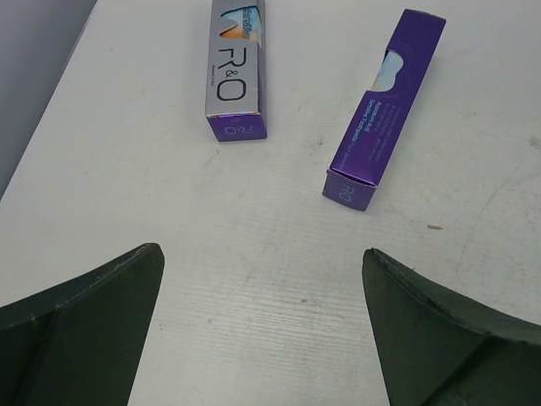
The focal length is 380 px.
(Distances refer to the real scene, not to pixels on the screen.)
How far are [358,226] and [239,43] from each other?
202mm

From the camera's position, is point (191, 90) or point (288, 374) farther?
point (191, 90)

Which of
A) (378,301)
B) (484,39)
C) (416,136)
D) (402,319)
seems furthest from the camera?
(484,39)

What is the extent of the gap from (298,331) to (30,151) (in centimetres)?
31.3

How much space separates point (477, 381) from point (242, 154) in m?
0.307

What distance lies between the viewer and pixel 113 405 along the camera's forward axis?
0.350 feet

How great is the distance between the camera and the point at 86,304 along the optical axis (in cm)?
9.2

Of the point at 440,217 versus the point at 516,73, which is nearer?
the point at 440,217

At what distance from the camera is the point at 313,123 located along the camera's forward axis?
14.32 inches

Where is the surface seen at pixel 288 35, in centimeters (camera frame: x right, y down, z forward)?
(2.0, -18.0, 41.4)

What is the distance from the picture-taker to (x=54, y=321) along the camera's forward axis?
0.079m

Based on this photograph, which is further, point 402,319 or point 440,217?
point 440,217

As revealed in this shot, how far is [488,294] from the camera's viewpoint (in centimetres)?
28.6

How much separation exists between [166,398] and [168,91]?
0.285 metres

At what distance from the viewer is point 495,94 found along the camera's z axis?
361 mm

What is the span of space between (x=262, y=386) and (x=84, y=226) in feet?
0.673

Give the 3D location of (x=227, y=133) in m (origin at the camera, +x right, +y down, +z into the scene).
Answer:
(-0.039, -0.063, 0.349)

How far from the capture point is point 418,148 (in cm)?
34.4

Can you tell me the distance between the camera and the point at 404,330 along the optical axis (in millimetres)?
101

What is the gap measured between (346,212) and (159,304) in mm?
170

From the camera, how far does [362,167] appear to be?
28.6 cm

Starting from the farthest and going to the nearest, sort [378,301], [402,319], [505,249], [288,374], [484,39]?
[484,39], [505,249], [288,374], [378,301], [402,319]

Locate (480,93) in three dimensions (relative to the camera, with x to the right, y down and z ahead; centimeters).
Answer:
(20.1, -10.4, 36.3)
